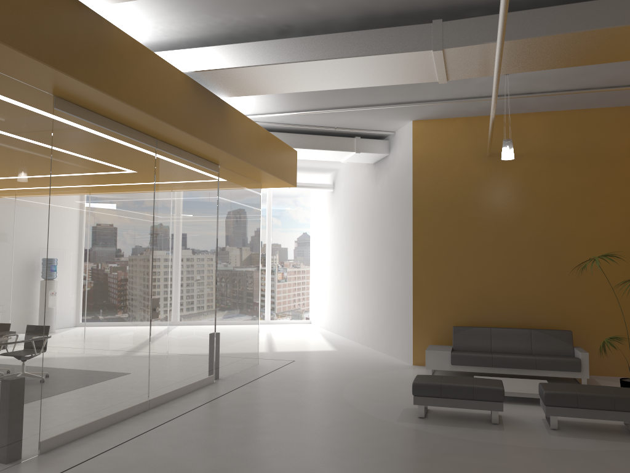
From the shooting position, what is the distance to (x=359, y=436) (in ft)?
18.1

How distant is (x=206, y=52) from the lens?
6525 millimetres

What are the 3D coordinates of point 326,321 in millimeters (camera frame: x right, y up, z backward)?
(347, -2461, -15758)

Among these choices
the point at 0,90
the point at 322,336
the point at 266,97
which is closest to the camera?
the point at 0,90

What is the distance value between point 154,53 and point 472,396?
5102 mm

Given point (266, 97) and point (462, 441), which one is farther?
point (266, 97)

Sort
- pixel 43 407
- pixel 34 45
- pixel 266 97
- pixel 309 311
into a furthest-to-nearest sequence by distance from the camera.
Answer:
1. pixel 309 311
2. pixel 266 97
3. pixel 43 407
4. pixel 34 45

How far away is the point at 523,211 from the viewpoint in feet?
31.2

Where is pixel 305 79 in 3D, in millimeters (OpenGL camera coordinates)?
(-117, 1937, -6722)

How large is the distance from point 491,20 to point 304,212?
12.5 m

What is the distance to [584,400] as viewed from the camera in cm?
574

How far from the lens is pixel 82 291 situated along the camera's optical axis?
546 centimetres

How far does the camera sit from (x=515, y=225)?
9.54 meters

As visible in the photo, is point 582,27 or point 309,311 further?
point 309,311

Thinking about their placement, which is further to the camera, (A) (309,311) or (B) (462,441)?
(A) (309,311)

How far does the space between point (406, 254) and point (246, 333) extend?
3.33 meters

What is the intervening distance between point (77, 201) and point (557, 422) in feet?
18.0

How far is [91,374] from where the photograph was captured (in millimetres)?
5576

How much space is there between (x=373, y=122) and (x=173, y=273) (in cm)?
510

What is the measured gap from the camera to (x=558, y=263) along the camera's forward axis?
30.5 feet

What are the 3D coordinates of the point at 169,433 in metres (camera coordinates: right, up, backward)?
(-1.49, -2.01, -5.59)

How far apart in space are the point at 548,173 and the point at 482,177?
42.9 inches

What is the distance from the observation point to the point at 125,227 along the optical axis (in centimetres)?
614
